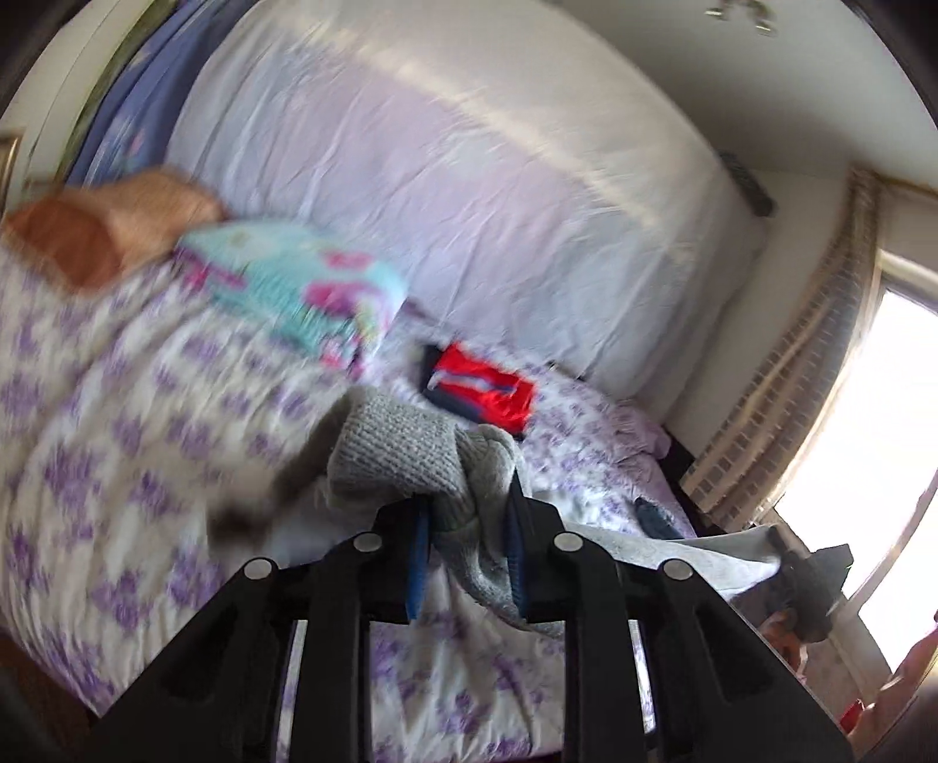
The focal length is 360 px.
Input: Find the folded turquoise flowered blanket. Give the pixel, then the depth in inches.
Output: x=294, y=294, 21.4 in
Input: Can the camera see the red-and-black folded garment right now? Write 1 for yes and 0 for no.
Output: 1
